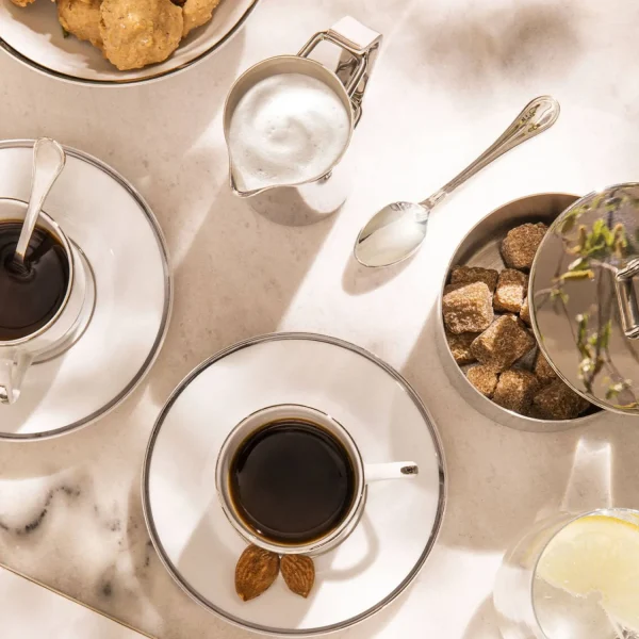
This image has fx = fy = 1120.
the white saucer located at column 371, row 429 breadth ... 128 mm
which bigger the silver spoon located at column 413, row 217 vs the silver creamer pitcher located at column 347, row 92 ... The silver spoon
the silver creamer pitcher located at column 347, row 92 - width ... 54 mm
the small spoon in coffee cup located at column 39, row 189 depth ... 455 mm
